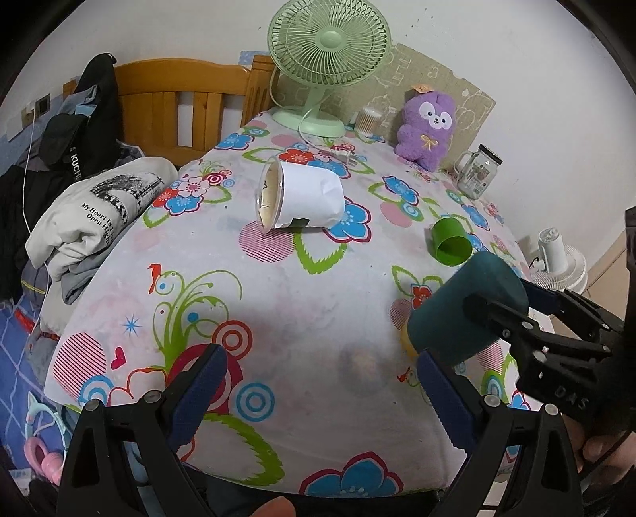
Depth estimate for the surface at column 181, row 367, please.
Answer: Roughly 14.5 centimeters.
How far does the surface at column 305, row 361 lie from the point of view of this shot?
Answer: Its depth is about 17.7 centimeters.
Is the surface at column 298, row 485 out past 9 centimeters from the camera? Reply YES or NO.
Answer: YES.
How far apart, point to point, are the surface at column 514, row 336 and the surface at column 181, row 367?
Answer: Roughly 20.8 centimeters in a straight line.
